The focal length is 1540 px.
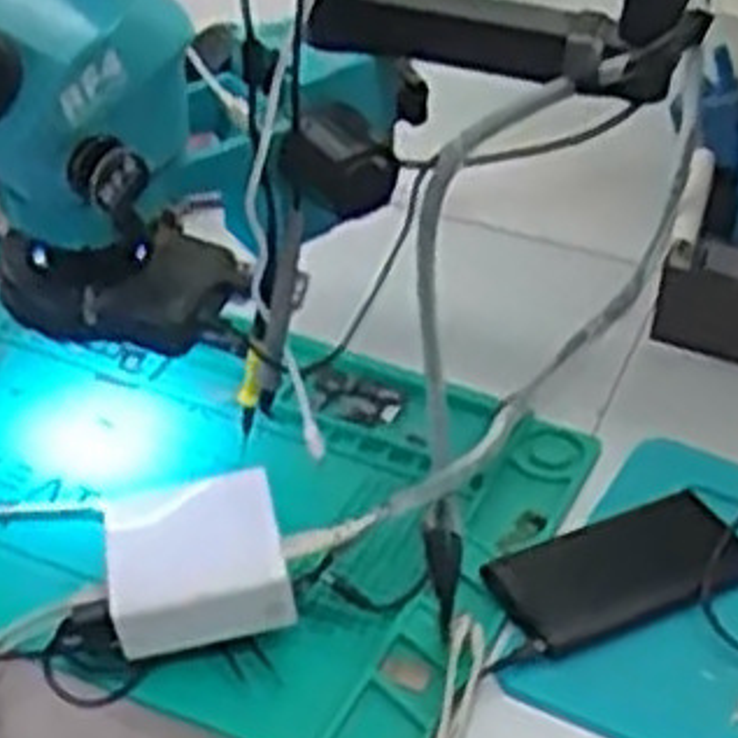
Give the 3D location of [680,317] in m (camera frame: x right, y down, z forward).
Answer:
(0.196, -0.032, 0.964)

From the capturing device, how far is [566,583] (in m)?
0.79

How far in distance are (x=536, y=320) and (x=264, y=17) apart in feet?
1.40

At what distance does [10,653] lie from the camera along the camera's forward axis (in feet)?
2.46

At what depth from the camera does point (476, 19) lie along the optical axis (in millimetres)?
789

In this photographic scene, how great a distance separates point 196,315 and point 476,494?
0.19m

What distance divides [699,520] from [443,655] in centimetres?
17.2

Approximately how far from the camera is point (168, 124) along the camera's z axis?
71.4cm

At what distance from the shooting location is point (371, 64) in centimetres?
77.1

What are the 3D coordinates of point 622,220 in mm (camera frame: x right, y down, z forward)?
(183, -107, 1111)

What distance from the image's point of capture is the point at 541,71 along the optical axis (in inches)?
29.76

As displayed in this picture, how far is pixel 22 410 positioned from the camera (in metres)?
0.90

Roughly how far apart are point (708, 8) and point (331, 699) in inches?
14.88

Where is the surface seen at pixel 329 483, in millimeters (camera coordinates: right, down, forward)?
(-23, 66, 879)

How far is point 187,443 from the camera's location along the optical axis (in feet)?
2.91

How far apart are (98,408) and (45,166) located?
0.767 feet

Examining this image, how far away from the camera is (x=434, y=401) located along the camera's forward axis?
86.9cm

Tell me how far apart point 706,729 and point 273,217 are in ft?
1.06
